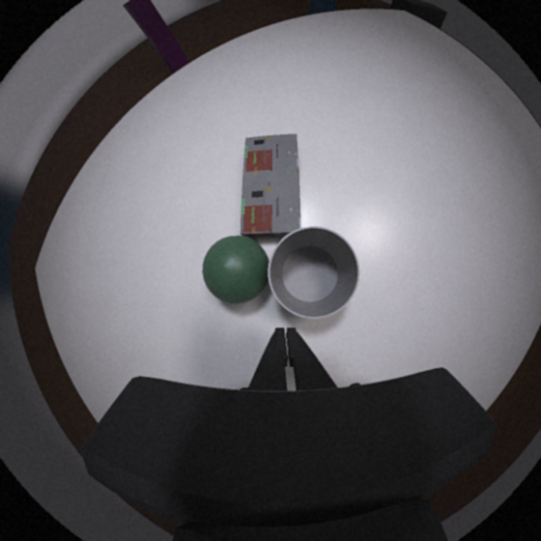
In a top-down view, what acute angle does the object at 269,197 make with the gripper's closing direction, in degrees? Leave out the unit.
90
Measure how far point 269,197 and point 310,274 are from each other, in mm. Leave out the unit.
93
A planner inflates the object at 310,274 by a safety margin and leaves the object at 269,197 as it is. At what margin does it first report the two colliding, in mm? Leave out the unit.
7
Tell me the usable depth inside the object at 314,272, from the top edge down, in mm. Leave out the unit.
67
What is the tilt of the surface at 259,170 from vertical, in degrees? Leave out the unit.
90
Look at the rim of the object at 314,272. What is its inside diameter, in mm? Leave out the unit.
68
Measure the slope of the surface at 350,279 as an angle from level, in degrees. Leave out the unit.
89
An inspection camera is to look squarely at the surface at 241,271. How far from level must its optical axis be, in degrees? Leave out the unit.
65
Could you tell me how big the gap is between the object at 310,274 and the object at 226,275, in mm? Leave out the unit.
5
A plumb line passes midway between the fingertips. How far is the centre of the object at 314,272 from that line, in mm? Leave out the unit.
45
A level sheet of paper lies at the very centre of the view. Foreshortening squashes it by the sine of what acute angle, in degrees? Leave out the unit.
81
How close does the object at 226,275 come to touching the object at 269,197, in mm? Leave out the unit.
5
